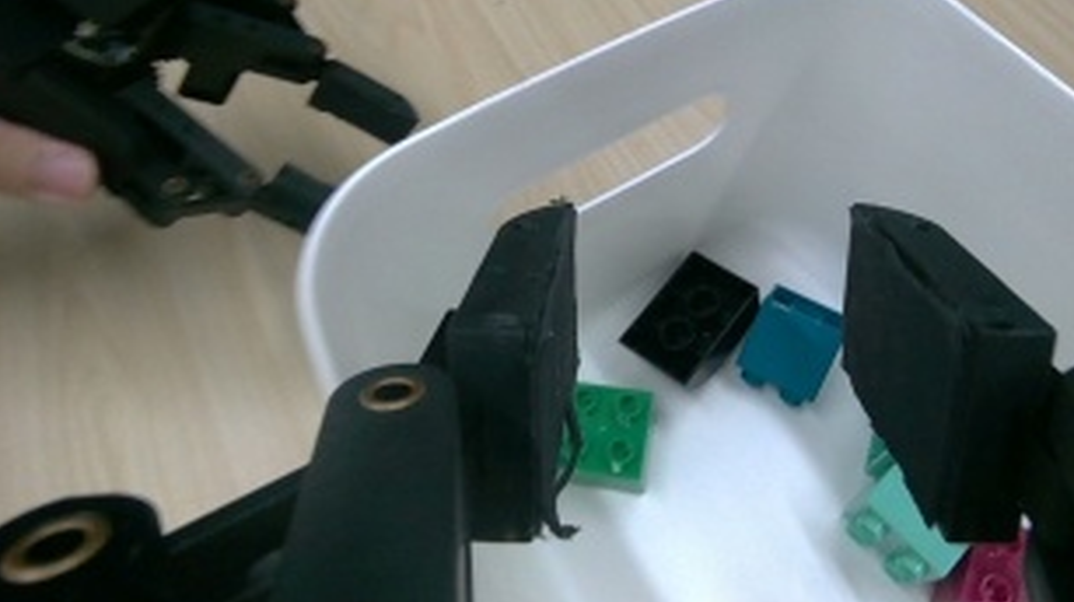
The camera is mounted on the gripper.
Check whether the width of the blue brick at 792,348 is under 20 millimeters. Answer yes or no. No.
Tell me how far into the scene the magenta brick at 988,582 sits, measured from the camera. In camera coordinates, the magenta brick at 988,582 has a depth of 228 millimeters.
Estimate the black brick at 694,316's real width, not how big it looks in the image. The true width of the black brick at 694,316 is 35 millimeters.
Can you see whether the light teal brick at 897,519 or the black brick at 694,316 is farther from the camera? Between the light teal brick at 897,519 and the black brick at 694,316, the one lying at greater depth is the black brick.
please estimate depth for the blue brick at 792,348 Along the camera's viewing axis, the blue brick at 792,348 is 278 millimeters out.
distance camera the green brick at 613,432 From the lens, the green brick at 613,432 is about 266 millimeters away.
